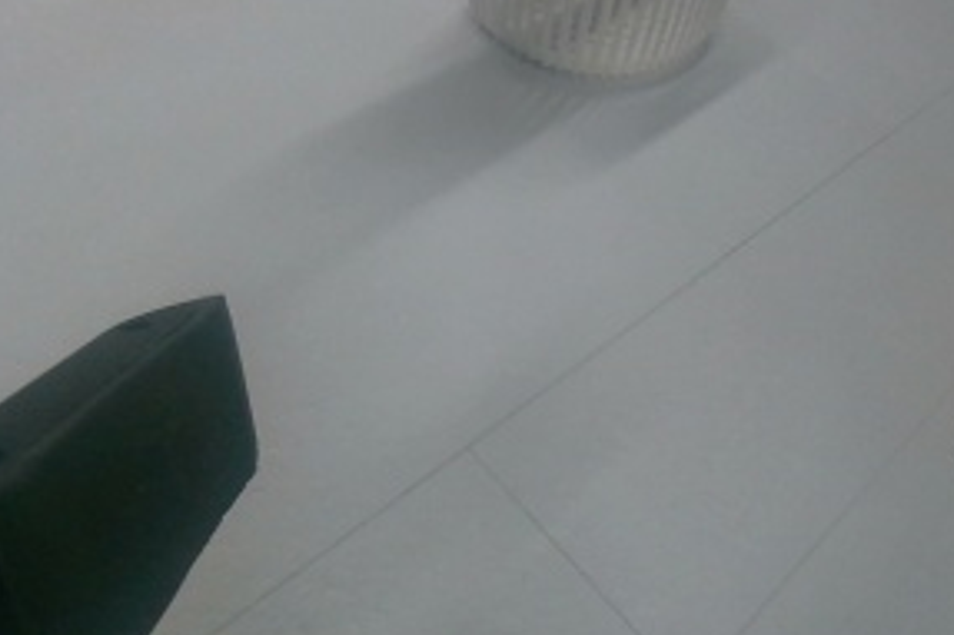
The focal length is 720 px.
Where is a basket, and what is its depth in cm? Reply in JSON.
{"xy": [599, 28], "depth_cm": 28.6}
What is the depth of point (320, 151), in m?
0.267
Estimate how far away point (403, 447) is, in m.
0.215
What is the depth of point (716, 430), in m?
0.236
